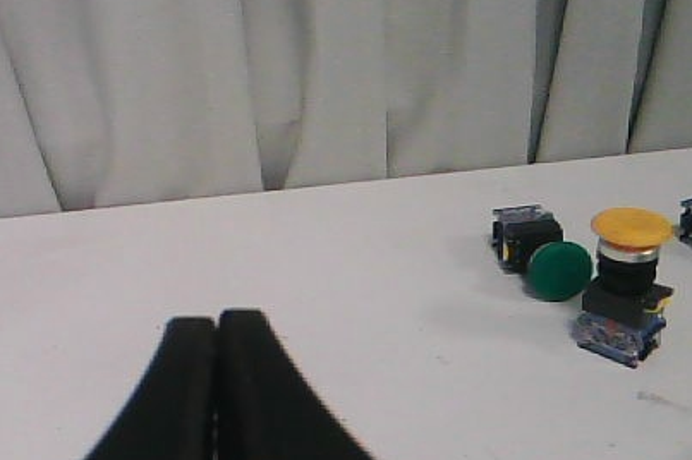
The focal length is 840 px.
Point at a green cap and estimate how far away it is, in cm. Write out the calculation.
Location: (560, 268)
Edges: (558, 242), (558, 299)
Size in the image = 299 − 242 = 57 px
True size ≈ 3.4 cm
Depth = focal length × true size / size in the image = 840 × 3.4 / 57 = 50.1 cm
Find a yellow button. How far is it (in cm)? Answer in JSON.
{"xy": [632, 229], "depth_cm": 44.0}
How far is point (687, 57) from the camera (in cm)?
66.4
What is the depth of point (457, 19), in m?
0.637
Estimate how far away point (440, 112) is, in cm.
67.5
